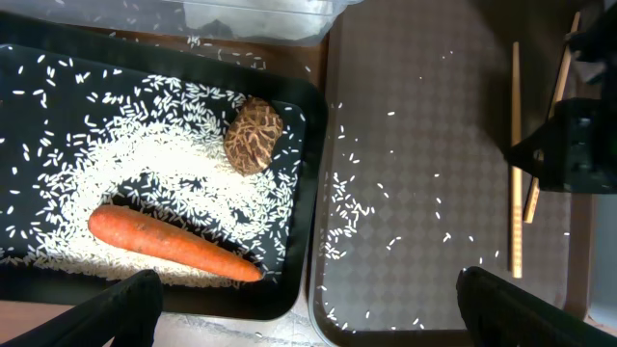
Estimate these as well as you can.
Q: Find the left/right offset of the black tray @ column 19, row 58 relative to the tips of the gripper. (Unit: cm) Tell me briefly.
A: Roughly 22.6 cm to the left.
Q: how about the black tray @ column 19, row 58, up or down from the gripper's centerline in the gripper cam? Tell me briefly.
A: Go up.
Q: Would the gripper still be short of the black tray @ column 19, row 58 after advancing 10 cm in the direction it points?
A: yes
